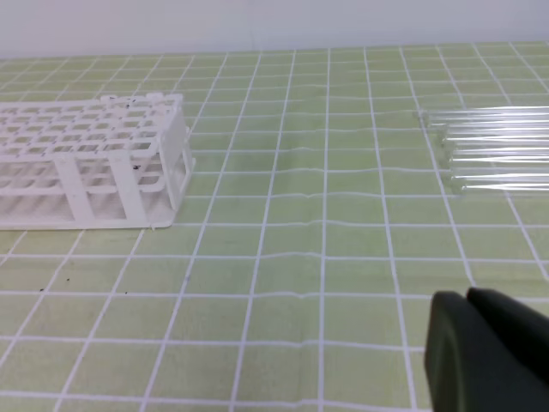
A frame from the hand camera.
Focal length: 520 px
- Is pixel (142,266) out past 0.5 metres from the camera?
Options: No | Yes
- No
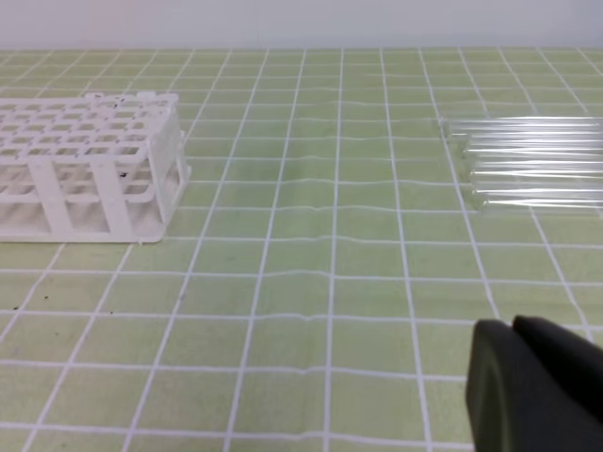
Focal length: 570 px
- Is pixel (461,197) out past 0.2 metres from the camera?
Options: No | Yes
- Yes
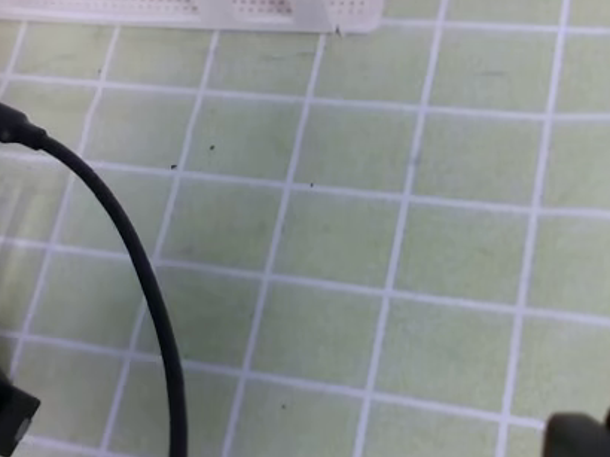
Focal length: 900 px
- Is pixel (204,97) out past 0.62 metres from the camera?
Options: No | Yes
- No
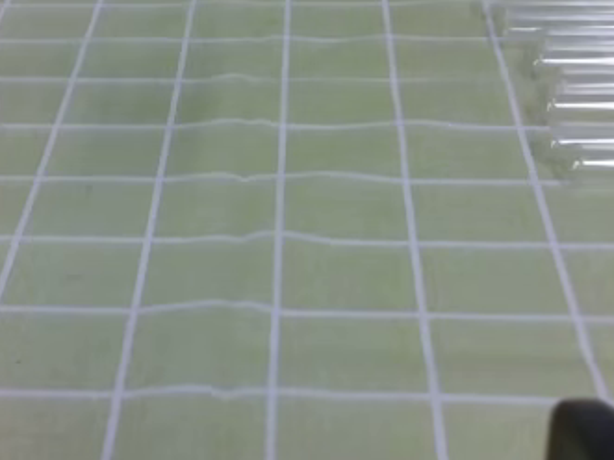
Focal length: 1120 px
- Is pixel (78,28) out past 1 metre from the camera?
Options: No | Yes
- No
